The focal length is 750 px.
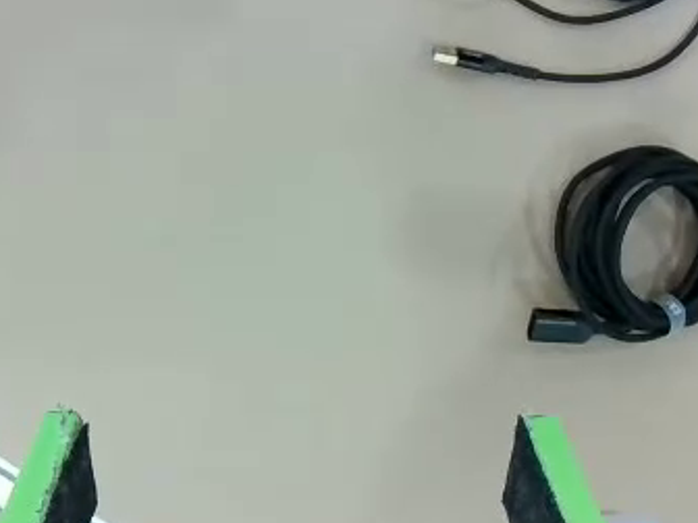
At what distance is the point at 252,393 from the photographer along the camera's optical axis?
1.260 feet

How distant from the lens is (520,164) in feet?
1.286

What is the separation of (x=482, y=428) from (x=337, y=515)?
0.090 m

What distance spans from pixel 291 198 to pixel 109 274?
10.4cm

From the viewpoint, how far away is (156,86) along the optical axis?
378mm

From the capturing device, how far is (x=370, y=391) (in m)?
0.388

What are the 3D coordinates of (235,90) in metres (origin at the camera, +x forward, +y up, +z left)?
(0.381, 0.089, 0.058)

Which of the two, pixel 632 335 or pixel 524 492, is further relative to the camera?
pixel 632 335

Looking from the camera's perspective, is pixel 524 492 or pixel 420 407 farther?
pixel 420 407

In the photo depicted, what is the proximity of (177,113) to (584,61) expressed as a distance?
0.734ft

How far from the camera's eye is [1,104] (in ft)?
1.222

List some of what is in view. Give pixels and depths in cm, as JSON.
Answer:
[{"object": "table", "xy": [154, 156], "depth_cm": 37.9}]

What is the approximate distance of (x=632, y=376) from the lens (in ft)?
1.307

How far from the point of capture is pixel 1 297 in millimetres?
374

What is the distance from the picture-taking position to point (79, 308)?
0.377m

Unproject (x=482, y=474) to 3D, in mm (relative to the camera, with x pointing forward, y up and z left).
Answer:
(393, -115, -74)

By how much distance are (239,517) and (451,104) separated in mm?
247
